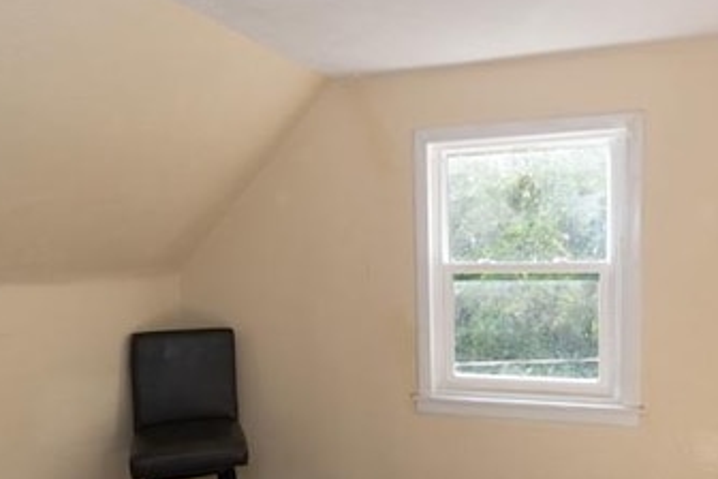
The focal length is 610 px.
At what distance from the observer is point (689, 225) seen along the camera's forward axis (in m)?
2.16

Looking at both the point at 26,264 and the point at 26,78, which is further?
the point at 26,264

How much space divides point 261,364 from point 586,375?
150cm

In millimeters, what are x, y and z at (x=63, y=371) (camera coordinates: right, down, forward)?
(-1144, 533, 2569)

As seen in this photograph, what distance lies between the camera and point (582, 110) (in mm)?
2340

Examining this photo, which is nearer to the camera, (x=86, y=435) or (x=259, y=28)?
(x=259, y=28)

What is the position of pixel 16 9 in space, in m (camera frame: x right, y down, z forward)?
(-0.79, -0.53, 1.66)

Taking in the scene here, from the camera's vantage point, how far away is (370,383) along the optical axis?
271 cm

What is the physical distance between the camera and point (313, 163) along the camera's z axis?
112 inches

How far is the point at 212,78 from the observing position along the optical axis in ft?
7.49

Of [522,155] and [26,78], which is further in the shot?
[522,155]

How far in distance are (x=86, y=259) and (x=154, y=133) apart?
0.65 m

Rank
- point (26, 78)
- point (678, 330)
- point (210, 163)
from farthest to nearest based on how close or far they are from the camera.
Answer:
point (210, 163) > point (678, 330) > point (26, 78)

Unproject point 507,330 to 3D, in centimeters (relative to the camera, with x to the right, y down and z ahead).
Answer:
(65, 39, 256)

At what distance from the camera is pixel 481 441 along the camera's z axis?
98.2 inches

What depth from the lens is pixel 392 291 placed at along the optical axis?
2673 millimetres

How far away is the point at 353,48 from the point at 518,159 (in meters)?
0.79

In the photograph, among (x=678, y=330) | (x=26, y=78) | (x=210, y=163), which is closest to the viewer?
(x=26, y=78)

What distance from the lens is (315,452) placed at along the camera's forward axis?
282cm

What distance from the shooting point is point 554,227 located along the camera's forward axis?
246 centimetres

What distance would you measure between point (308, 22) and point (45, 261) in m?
1.30

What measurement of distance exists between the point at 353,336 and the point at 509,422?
786mm

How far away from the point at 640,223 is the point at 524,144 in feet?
1.87
